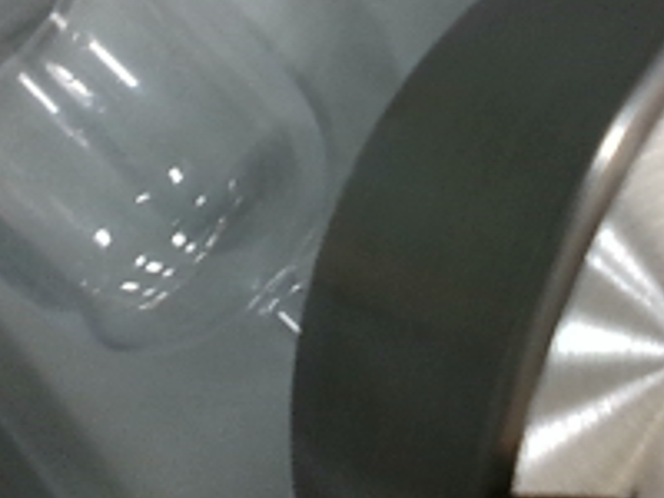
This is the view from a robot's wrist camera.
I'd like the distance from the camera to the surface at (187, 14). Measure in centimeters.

26.6 centimeters

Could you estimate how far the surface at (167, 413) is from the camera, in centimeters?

31.6 centimeters

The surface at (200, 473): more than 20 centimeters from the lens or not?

yes

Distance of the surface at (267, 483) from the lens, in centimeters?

30.9 centimeters

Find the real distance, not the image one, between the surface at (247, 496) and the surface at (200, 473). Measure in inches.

0.6 inches

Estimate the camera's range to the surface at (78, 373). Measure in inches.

12.8 inches

